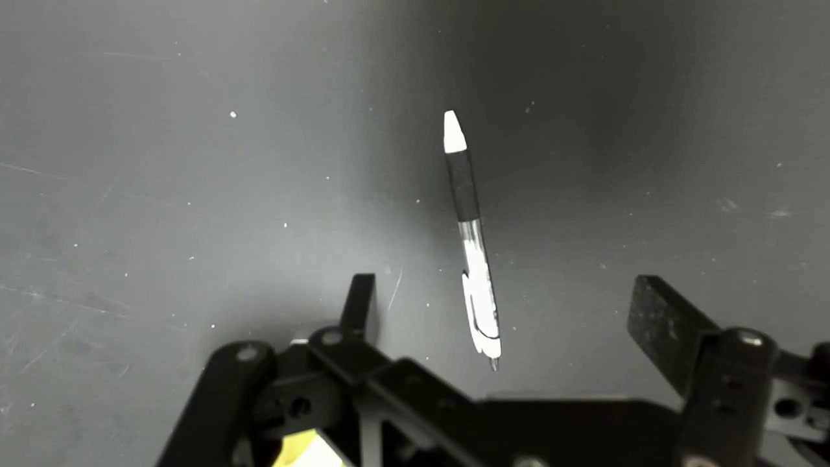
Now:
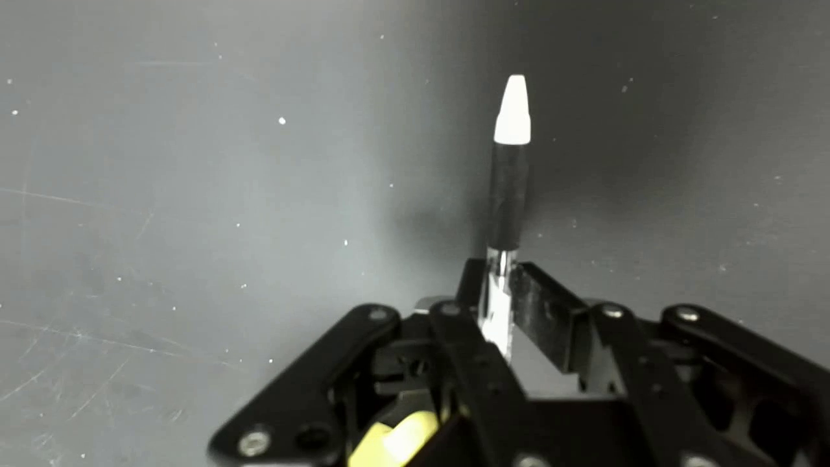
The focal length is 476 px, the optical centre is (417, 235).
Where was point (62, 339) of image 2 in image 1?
[18, 297]
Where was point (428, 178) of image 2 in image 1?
[360, 174]
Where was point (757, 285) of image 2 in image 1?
[629, 282]
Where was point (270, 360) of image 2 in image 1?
[212, 326]
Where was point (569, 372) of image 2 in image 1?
on the gripper
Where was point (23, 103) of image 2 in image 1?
out of view
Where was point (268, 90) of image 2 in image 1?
[221, 86]
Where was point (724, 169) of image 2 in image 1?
[606, 185]
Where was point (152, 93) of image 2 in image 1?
[115, 80]
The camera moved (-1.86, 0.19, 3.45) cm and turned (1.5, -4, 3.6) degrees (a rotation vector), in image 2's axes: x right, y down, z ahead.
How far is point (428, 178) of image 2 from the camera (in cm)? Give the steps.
Match in image 1: (360, 174)
Lens distortion: small
With the camera's turn undone = (360, 174) rotated by (-1.5, 4, -3.6) degrees = (390, 190)
Parallax in x = 390 - 428 = -38 px
Pixels from centre = 390 - 417 = -27 px
Depth = (focal length · move right - pixels from centre · move ahead) / parallax = (476 · (-1.86) - (-27) · 3.45) / (-38) = (-885.36 - (-93.15)) / (-38) = -792.21 / (-38) = 20.8 cm
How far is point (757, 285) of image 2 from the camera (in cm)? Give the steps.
Match in image 1: (629, 282)
Lens distortion: small
With the camera's turn undone = (629, 282) rotated by (-1.5, 4, -3.6) degrees = (674, 281)
Parallax in x = 674 - 757 = -83 px
Pixels from centre = 674 - 417 = 257 px
Depth = (focal length · move right - pixels from centre · move ahead) / parallax = (476 · (-1.86) - 257 · 3.45) / (-83) = (-885.36 - 886.65) / (-83) = -1772.01 / (-83) = 21.3 cm
